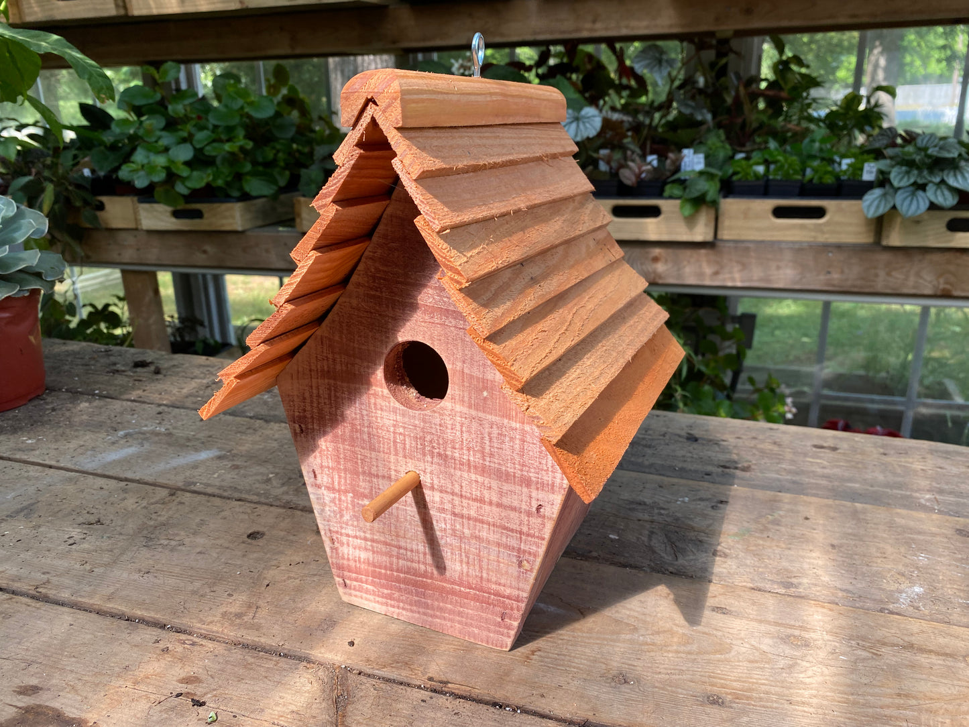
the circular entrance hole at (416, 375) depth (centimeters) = 52.4
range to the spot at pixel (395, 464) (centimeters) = 43.8
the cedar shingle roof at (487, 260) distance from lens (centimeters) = 37.3
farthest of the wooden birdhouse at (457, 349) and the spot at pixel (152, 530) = spot at pixel (152, 530)
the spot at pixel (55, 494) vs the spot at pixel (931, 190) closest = spot at pixel (55, 494)
